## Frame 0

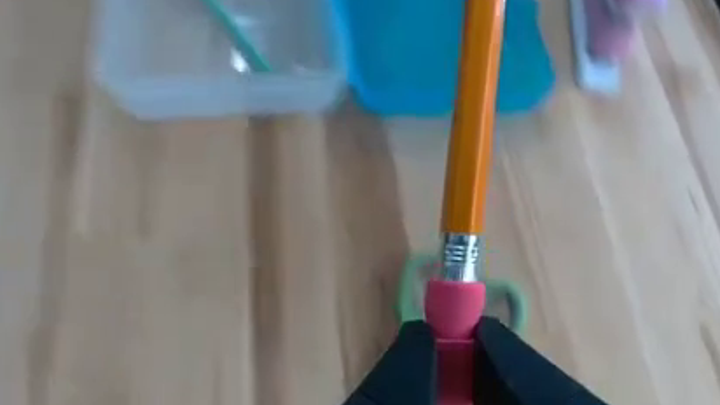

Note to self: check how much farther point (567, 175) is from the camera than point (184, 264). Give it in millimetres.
75
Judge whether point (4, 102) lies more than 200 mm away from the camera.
Yes.
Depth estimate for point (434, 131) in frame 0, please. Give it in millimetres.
369
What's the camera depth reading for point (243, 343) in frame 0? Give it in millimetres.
281
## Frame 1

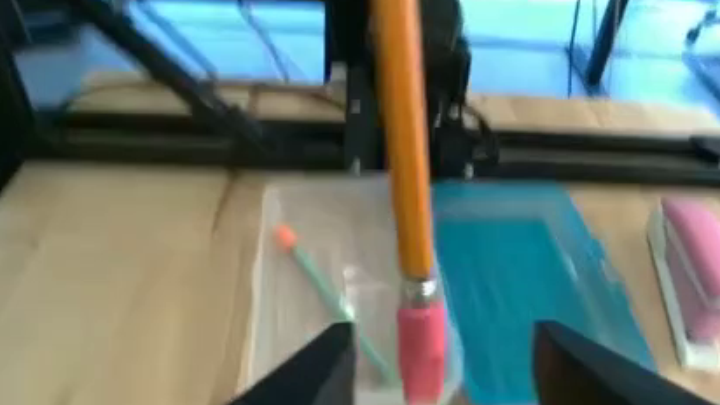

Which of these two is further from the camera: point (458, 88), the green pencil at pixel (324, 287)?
point (458, 88)
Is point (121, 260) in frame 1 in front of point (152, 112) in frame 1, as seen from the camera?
Yes.
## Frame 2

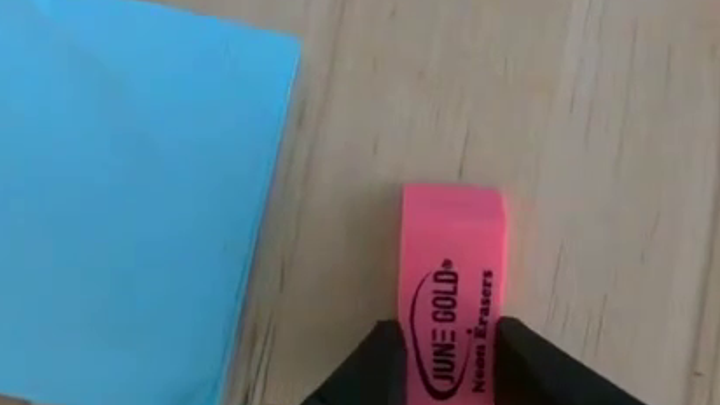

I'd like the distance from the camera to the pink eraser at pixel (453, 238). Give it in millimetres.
86
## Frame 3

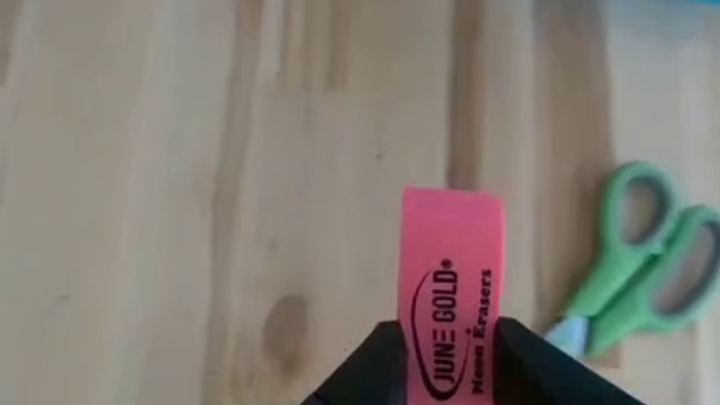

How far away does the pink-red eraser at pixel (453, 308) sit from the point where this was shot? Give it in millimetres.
101
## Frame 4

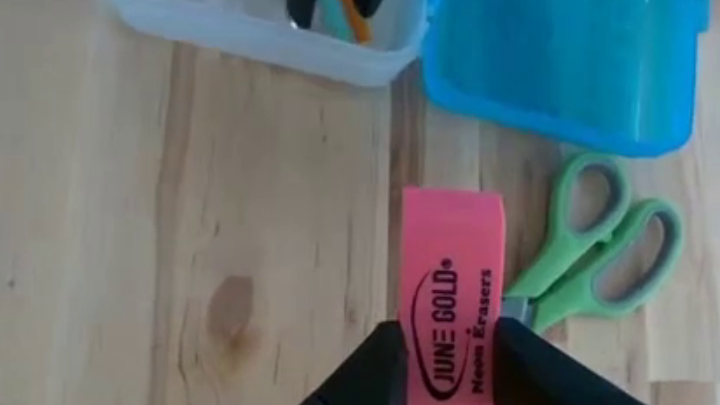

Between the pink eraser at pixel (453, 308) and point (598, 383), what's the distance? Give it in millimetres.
29
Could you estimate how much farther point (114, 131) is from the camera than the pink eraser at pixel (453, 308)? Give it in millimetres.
147
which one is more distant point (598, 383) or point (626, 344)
point (626, 344)
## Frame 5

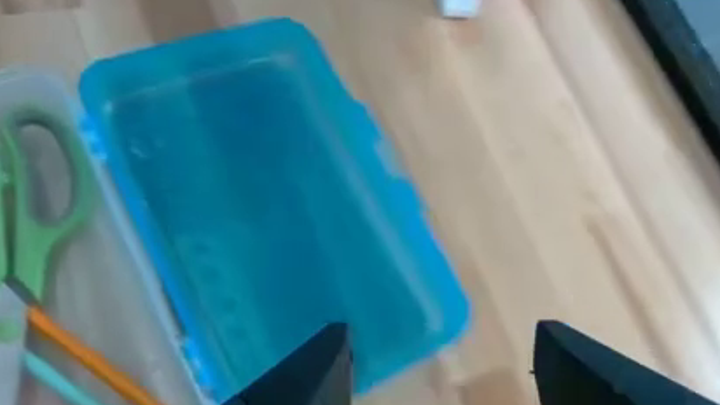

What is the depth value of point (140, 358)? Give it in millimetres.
283
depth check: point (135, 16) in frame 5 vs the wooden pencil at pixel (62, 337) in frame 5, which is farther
point (135, 16) in frame 5
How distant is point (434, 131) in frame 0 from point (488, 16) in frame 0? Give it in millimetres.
270
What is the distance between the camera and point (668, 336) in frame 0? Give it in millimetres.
326
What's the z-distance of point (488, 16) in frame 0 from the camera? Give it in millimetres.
101
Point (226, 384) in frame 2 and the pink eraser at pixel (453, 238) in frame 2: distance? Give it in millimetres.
43
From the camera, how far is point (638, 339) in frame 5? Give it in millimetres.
349
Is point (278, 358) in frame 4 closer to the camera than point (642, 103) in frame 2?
No.
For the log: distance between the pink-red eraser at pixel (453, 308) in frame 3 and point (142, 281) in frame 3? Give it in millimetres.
157
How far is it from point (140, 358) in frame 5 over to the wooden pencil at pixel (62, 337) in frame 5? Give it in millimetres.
37
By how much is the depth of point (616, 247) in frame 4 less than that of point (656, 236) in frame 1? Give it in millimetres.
223
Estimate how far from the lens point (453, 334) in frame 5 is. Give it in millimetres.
318
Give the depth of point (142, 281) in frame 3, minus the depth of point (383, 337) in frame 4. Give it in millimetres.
126
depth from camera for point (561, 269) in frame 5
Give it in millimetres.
358
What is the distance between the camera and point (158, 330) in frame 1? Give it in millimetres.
410
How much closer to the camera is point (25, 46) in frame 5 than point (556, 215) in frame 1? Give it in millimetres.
177
